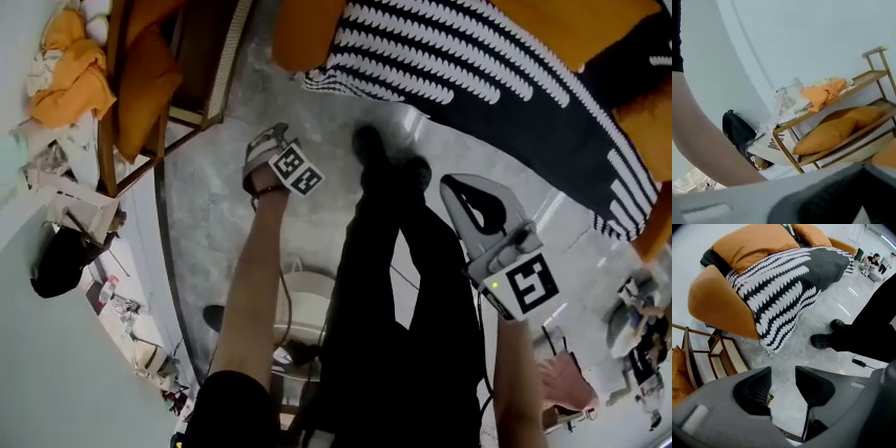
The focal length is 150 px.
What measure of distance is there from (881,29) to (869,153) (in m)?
0.966

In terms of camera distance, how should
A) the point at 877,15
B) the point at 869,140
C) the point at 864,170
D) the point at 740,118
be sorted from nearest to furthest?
the point at 864,170 < the point at 877,15 < the point at 869,140 < the point at 740,118

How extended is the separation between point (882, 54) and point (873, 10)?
47.6 centimetres

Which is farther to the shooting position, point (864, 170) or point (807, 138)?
point (807, 138)

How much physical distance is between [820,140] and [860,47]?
67.9cm

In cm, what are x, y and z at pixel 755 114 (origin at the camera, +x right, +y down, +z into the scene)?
(-22.5, 1.6, 129.1)

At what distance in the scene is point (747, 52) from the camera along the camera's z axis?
3.325 ft

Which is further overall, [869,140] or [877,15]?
[869,140]

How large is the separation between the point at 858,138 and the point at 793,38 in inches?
29.01

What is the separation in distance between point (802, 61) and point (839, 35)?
302 mm

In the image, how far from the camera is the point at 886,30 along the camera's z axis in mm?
770

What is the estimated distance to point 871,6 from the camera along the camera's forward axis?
2.445 ft

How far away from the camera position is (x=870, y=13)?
30.03 inches

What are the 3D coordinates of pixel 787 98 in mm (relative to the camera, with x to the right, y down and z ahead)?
(15, -76, 875)

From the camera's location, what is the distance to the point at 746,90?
4.068 feet

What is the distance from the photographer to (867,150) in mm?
1019

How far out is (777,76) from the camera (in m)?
1.023

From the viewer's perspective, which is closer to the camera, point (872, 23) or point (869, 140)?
point (872, 23)

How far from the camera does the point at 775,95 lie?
0.894 meters

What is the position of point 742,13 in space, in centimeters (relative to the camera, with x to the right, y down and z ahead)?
(-32.8, -62.1, 95.5)

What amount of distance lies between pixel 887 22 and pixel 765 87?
952mm

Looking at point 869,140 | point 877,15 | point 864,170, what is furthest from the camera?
point 869,140

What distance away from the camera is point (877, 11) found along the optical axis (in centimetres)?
74.4
